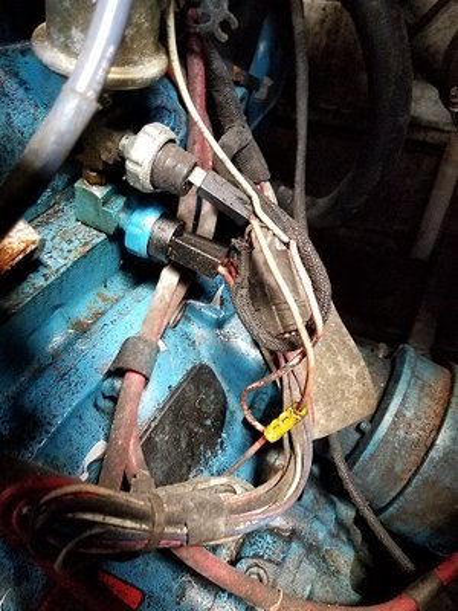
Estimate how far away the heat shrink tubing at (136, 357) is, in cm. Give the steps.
Endpoints: (135, 335), (122, 374)
Physical span ~ 2.4 cm
Apparent span = sqrt((135 - 122)**2 + (374 - 335)**2) = 41 px
Focal length ~ 460 px
Depth = focal length * physical span / apparent span = 460 * 2.4 / 41 = 26.9 cm
